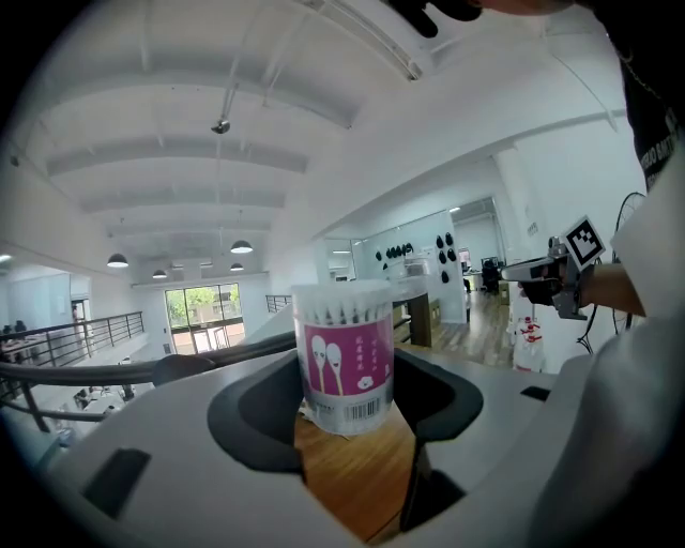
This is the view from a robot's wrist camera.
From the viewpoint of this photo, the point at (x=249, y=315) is 18.2 ft away.
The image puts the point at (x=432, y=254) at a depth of 10.4 ft.
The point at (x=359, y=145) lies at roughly 6.3 ft from the camera.
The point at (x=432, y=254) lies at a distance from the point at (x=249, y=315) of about 20.5 ft.
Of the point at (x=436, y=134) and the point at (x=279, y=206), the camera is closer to the point at (x=436, y=134).
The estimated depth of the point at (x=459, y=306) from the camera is 9.2 ft.
